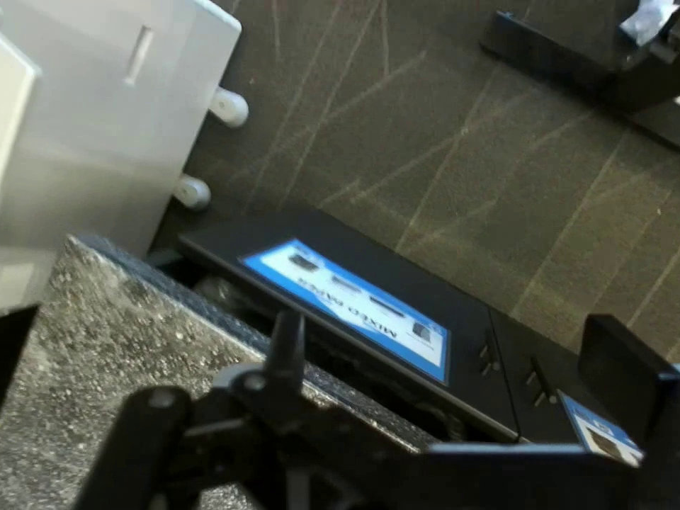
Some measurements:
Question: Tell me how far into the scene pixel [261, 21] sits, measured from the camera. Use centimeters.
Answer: 124.3

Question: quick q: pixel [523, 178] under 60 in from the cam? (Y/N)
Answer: Y.

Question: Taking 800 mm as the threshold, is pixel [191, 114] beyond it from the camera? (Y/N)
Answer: Y.

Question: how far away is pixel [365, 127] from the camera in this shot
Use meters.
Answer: 1.235

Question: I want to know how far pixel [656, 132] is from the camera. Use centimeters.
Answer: 108.5

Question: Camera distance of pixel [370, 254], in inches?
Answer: 39.7

